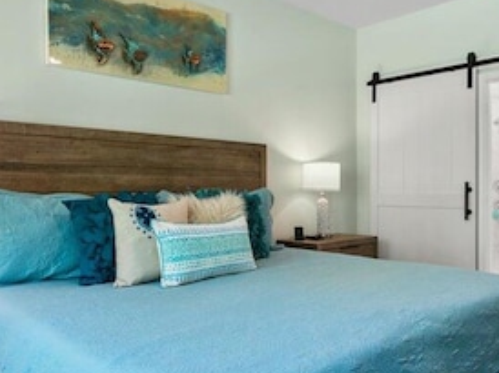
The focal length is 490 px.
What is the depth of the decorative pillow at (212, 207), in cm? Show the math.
Opposite edges: (187, 211), (245, 206)
Physical size ≈ 29.4 cm
Size in pixels = √((245 - 187)² + (211 - 206)²) = 58 px
Depth = focal length · physical size / size in pixels = 490 · 29.4 / 58 = 248.4 cm
